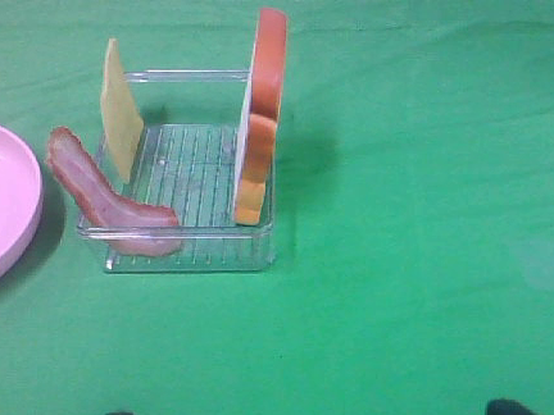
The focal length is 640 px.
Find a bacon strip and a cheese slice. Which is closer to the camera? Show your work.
Bacon strip: pixel (108, 210), depth ≈ 44.8 cm
Cheese slice: pixel (122, 122), depth ≈ 51.8 cm
Compare the depths: 44.8 < 51.8
Closer: bacon strip
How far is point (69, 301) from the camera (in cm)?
44.7
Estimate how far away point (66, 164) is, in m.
0.425
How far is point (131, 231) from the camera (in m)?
0.442
